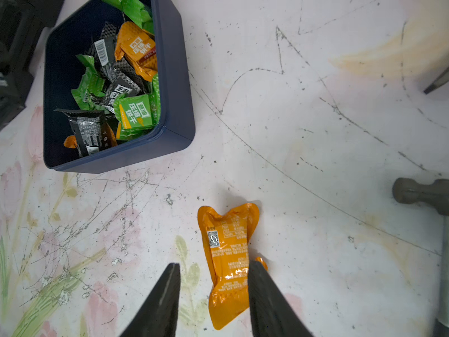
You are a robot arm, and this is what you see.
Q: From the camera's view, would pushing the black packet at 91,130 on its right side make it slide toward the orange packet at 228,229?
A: No
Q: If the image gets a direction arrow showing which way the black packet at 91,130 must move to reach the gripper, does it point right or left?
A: Right
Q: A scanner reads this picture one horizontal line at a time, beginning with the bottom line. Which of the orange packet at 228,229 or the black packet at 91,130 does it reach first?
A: The orange packet
